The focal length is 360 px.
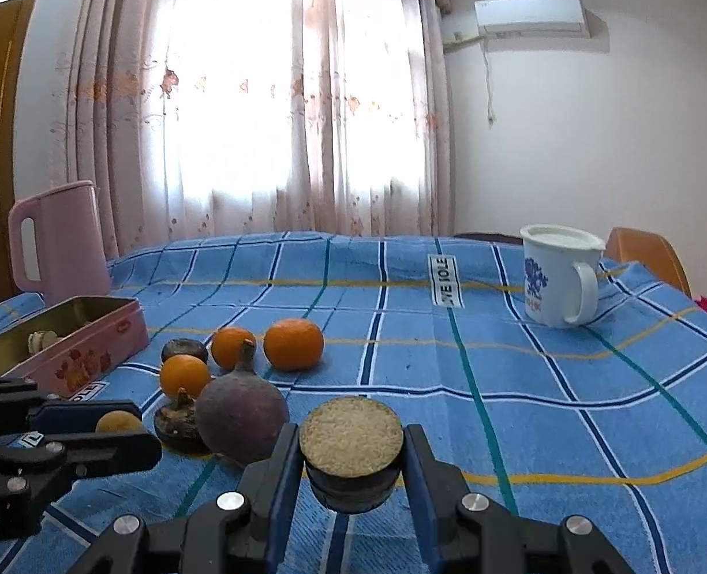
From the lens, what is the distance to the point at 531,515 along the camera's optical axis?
114 millimetres

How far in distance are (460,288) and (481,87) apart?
249.6 centimetres

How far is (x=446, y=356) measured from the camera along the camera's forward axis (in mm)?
271

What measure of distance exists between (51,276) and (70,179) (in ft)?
2.111

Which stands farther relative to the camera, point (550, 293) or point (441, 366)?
point (550, 293)

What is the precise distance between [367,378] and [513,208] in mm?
2456

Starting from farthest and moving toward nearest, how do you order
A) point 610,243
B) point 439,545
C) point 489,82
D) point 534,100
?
point 489,82, point 534,100, point 610,243, point 439,545

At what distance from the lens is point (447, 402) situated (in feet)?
0.680

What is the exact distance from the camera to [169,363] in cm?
21.8

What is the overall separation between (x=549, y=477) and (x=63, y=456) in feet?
0.692

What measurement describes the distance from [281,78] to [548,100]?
1.780 meters

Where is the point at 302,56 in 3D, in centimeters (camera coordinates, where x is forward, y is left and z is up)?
(136.1, 22.1, 106.7)

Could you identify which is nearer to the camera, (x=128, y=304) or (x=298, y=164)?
(x=128, y=304)

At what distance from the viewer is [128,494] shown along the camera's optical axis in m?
0.131

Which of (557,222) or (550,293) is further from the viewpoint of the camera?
(557,222)

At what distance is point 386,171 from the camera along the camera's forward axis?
6.753ft

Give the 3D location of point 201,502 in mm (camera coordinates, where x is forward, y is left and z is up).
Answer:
(134, 74, -100)

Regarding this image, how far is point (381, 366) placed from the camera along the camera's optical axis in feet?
0.855

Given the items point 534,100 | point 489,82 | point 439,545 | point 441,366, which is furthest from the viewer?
point 489,82

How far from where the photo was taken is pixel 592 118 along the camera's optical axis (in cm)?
177.0

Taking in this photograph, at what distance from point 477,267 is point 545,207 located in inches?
84.87

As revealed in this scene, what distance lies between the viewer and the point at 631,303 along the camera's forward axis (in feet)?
0.987

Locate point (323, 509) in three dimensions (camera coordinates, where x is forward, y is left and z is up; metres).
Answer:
(0.134, 0.013, -0.097)
